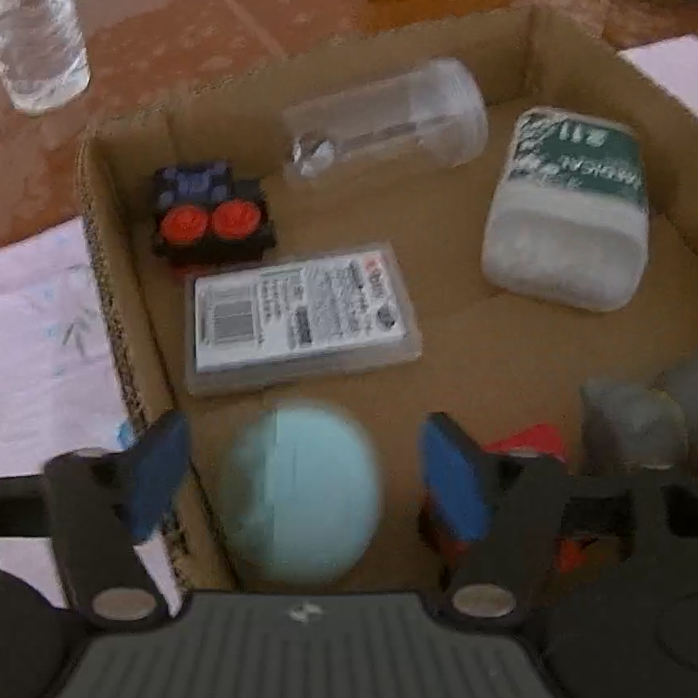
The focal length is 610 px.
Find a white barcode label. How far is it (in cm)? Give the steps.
Pixel: (332, 303)
Edges: (194, 326), (395, 294)
Apparent size = √((395 − 194)² + (326 − 294)²) = 204 px
True size ≈ 7.8 cm
Depth = focal length × true size / apparent size = 610 × 7.8 / 204 = 23.3 cm
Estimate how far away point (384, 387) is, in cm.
22.2
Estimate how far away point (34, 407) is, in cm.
24.0
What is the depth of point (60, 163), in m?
0.34
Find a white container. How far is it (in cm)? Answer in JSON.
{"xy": [568, 215], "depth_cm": 20.7}
